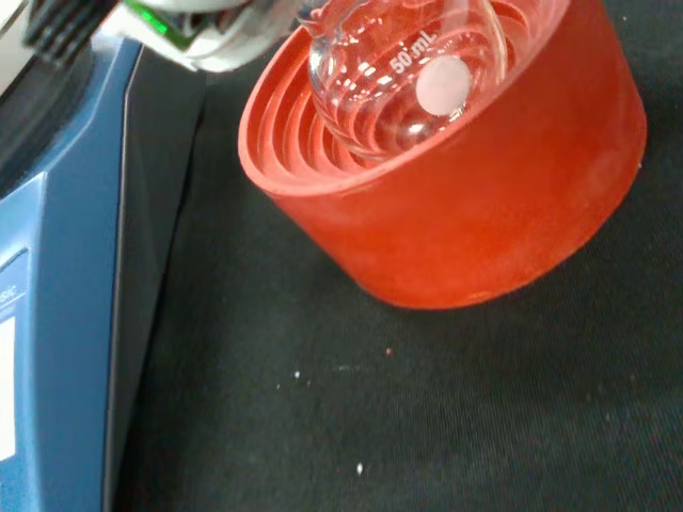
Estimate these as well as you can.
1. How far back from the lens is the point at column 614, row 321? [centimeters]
13.7 cm
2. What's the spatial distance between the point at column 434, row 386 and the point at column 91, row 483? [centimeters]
9.3 cm
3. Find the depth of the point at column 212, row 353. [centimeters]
20.8 cm
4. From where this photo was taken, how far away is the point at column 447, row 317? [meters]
0.162 m
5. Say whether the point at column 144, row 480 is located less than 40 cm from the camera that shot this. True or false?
true
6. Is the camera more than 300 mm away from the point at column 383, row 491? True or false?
false
